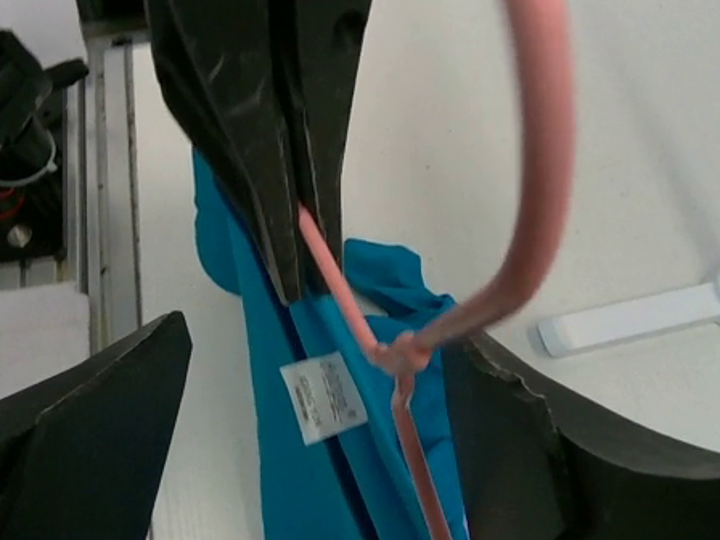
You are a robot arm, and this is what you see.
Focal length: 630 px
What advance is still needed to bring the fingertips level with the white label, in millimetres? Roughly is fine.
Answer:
14mm.
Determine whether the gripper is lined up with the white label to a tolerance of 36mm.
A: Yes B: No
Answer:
B
